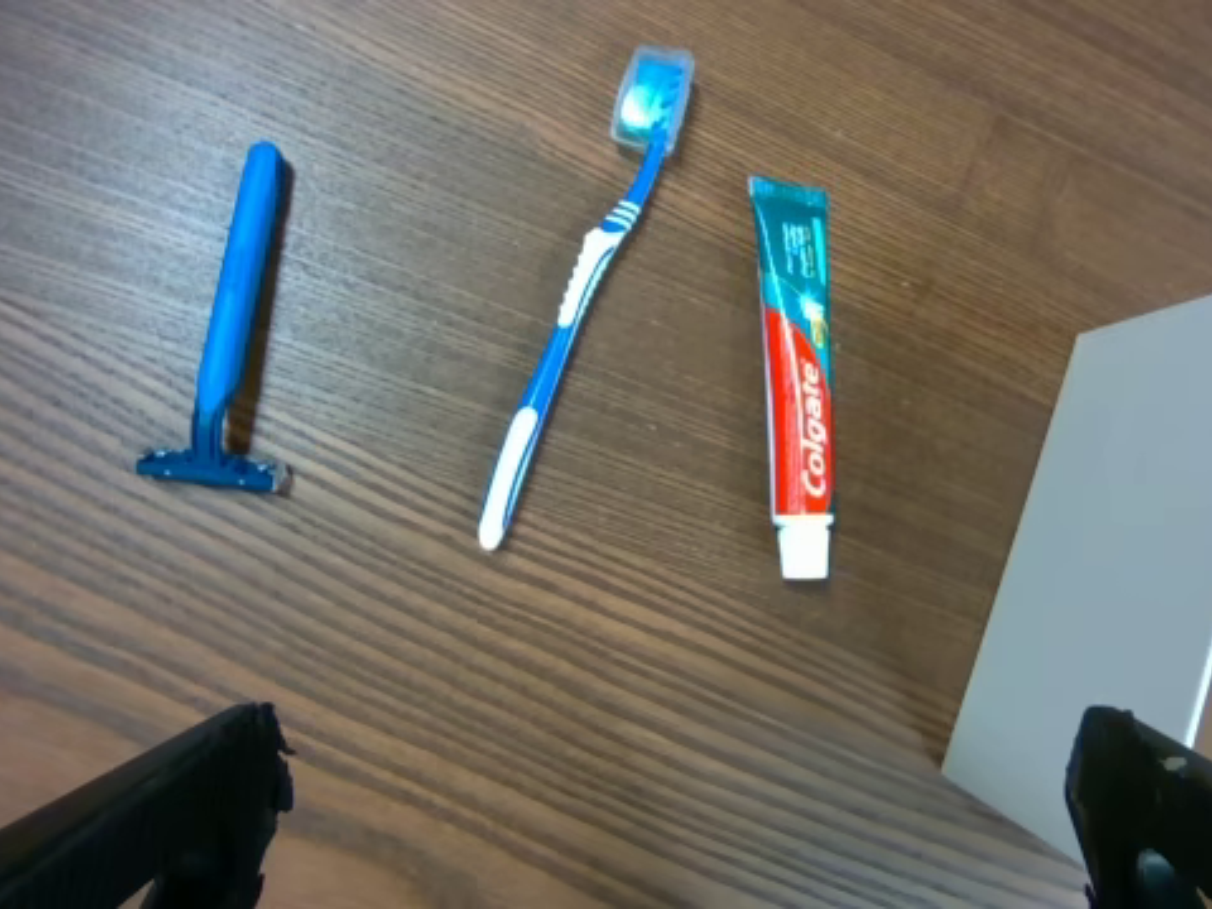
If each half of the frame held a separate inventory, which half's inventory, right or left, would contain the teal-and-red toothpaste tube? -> right
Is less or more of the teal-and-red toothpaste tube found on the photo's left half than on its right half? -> less
